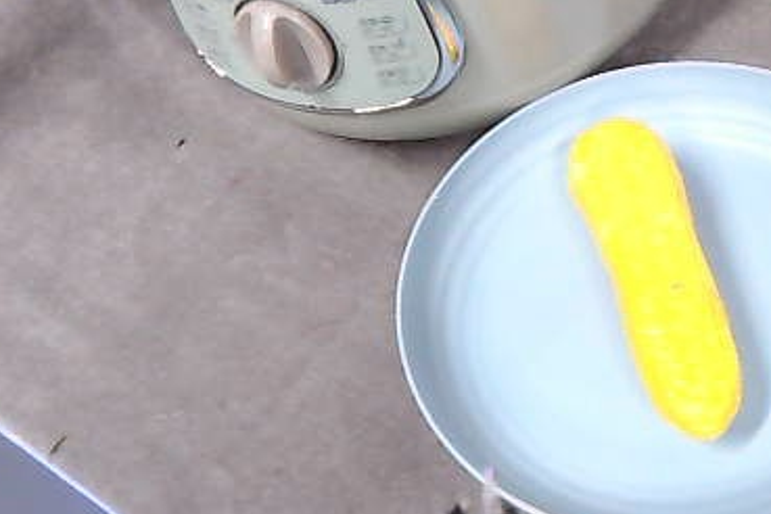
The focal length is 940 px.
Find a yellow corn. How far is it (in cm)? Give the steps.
Position in the image: (627, 189)
Edges: (617, 296), (706, 261)
Size in the image = sqrt((706 - 617)^2 + (296 - 261)^2) = 96 px
Actual size: about 3.3 cm
Distance = focal length * actual size / size in the image = 940 * 3.3 / 96 = 32.3 cm
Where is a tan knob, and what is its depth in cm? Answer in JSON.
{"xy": [285, 38], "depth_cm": 34.8}
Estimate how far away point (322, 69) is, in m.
0.356
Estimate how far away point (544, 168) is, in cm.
39.5
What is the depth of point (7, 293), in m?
0.436
